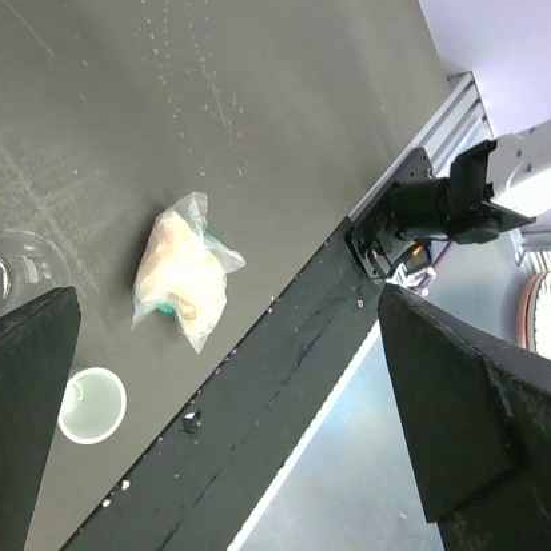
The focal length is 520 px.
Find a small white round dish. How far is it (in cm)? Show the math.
Pixel: (92, 404)
Endpoints: (84, 444), (103, 369)
Size in pixels = sqrt((103 - 84)^2 + (444 - 369)^2) = 77 px
True size ≈ 4.4 cm
Depth = focal length * true size / size in pixels = 520 * 4.4 / 77 = 29.7 cm
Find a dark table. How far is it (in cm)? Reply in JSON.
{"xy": [56, 71], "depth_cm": 35.2}
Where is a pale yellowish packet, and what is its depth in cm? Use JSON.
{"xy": [179, 274], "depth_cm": 36.5}
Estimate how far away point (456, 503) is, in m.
0.098
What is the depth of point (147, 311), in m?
0.363
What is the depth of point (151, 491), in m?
0.375
